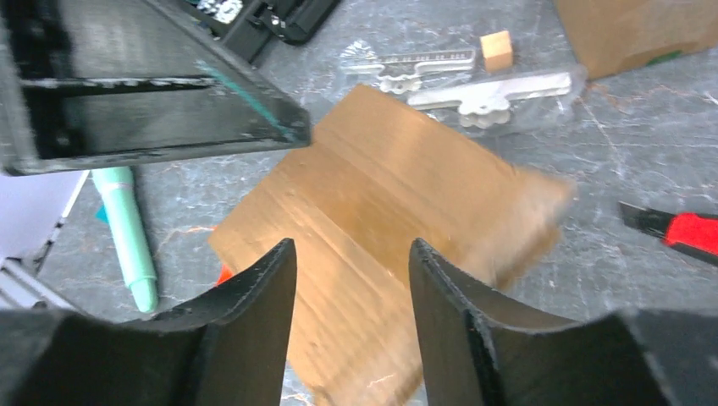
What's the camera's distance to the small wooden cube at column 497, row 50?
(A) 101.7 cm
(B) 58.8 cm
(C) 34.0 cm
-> C
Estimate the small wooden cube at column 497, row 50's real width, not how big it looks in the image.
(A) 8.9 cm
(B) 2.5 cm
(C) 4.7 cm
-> B
